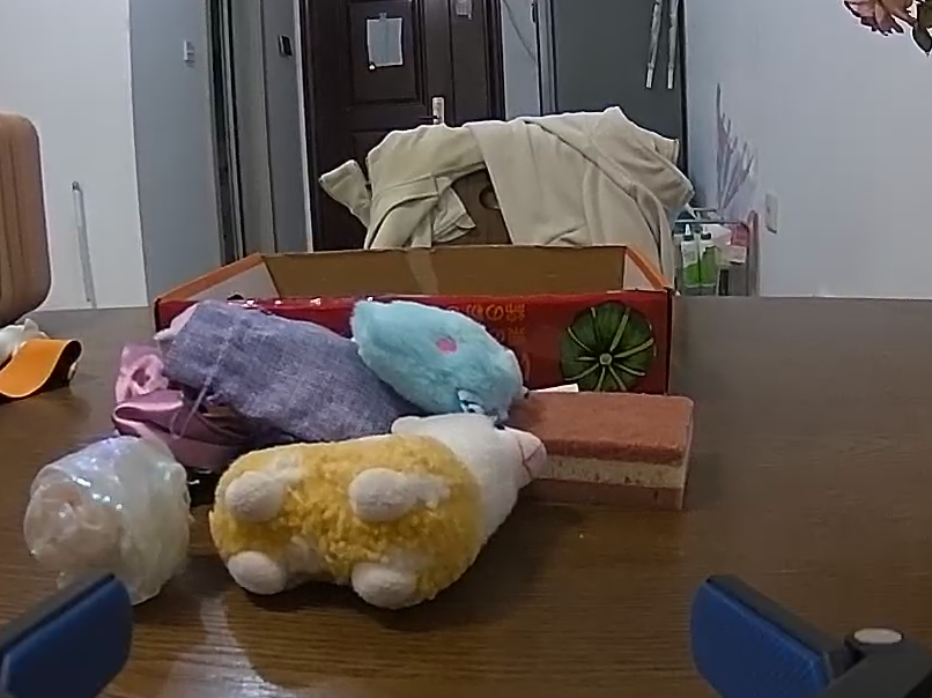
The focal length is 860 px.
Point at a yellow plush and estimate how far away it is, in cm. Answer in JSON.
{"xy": [364, 504], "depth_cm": 28.2}
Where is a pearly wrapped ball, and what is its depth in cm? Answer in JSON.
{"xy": [111, 515], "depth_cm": 28.6}
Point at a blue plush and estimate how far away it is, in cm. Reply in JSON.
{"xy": [436, 354], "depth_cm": 37.9}
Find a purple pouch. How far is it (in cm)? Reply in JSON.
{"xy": [286, 381], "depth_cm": 38.8}
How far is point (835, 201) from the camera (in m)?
1.459
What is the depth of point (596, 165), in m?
1.293
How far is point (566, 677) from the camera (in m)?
0.257
